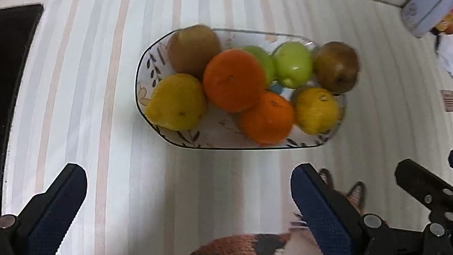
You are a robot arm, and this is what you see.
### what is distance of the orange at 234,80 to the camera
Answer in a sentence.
It's 9.8 in away.

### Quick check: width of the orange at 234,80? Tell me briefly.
Around 2.4 in, I'd say.

